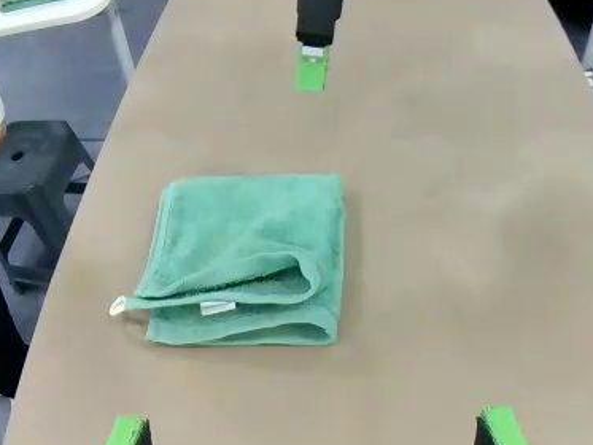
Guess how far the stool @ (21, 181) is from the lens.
That's 1.321m.
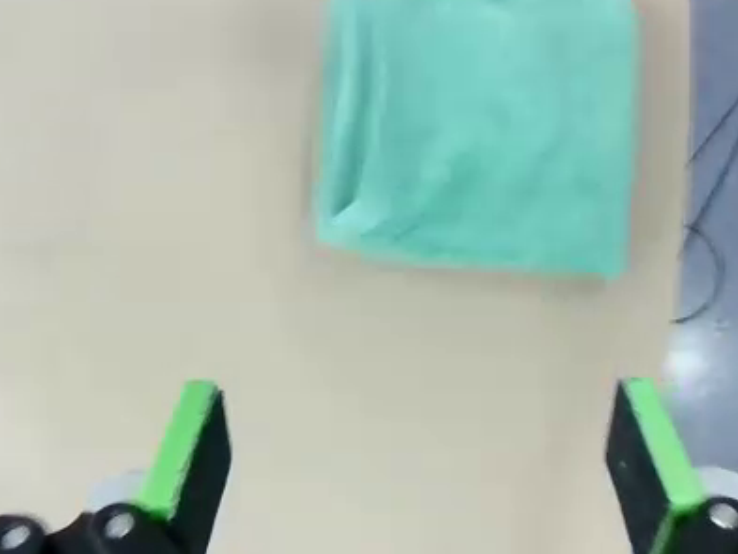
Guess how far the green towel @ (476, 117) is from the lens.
That's 0.353m.
